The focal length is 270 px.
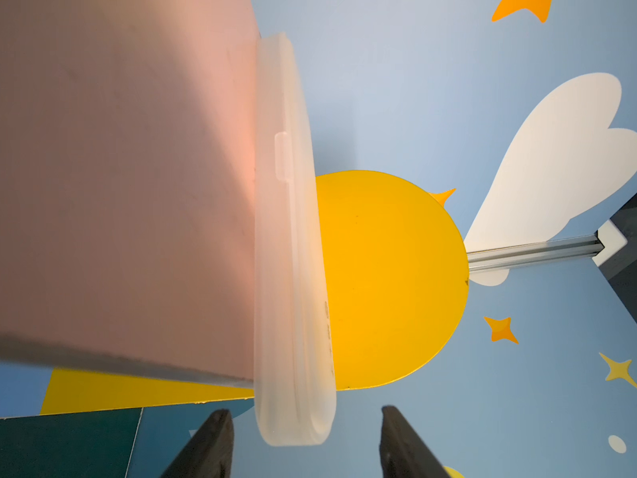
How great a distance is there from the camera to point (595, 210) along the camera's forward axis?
48.1 centimetres

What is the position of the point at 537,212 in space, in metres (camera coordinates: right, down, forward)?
(0.374, -0.041, 0.477)

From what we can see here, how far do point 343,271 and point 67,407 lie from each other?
281mm

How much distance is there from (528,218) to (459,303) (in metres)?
0.393

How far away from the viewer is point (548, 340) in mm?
491

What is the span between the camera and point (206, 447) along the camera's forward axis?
0.226 ft

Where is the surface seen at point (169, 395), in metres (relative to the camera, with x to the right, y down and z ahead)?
(-0.129, 0.127, 0.217)

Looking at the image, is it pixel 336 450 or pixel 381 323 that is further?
pixel 336 450

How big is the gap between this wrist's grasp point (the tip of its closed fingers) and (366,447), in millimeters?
465

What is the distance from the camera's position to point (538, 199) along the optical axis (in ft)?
1.487

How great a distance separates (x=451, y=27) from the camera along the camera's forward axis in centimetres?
26.5

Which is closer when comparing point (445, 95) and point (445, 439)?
point (445, 95)

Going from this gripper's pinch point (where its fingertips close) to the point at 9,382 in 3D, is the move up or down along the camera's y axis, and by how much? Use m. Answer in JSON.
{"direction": "down", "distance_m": 0.057}

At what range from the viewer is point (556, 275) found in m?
0.551

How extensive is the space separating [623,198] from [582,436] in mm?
362

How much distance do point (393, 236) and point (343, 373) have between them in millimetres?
116

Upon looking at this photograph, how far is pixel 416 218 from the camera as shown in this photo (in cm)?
24.5

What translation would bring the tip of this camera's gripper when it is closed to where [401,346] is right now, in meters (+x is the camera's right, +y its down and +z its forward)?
(0.067, 0.021, 0.112)

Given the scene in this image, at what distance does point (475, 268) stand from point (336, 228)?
452 millimetres

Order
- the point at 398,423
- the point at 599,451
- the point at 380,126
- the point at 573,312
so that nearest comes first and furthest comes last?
the point at 398,423
the point at 380,126
the point at 599,451
the point at 573,312

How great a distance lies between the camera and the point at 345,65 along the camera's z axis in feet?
0.925

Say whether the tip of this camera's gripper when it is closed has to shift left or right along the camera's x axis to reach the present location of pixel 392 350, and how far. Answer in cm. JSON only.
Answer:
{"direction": "right", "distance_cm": 6.0}

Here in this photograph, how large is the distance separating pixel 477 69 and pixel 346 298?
0.855 ft

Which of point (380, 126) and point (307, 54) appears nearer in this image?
point (307, 54)

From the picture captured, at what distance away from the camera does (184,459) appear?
6.4cm

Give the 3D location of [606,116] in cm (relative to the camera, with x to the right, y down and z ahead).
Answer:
(34.2, -13.5, 34.4)

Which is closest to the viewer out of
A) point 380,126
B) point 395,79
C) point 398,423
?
point 398,423
